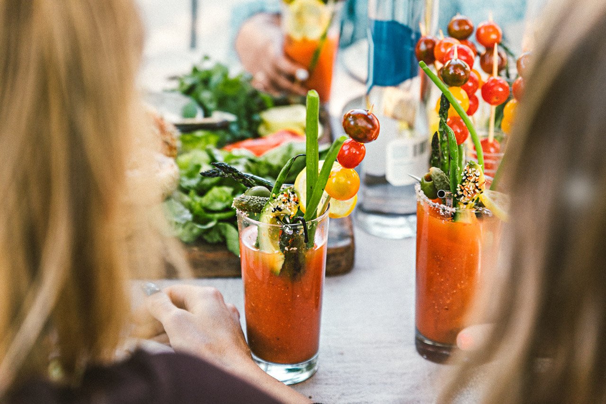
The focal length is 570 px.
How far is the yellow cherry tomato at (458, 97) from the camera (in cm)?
73.4
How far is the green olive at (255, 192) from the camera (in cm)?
67.3
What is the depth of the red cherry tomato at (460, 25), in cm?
81.3
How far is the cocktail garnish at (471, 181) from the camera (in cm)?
65.7
